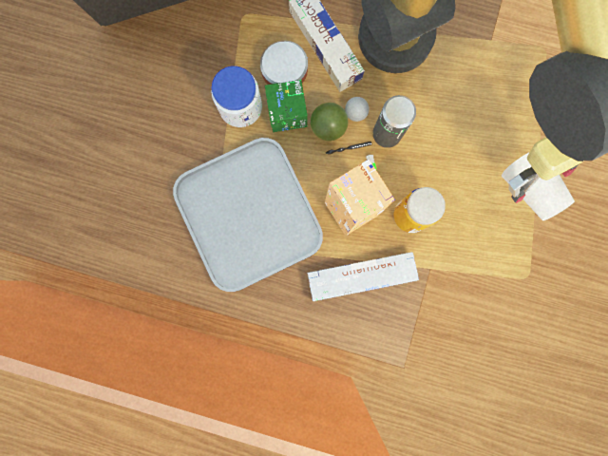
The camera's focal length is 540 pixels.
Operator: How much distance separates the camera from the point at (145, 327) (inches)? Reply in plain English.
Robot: It's about 58.5 inches away.
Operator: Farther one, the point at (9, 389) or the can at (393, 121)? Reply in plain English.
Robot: The point at (9, 389).
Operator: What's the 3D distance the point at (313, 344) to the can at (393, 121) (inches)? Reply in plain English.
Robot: About 39.2 inches.
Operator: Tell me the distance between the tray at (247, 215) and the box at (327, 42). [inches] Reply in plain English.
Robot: Roughly 13.2 inches.
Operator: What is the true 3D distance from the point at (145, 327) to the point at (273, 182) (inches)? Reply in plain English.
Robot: It comes to 28.8 inches.
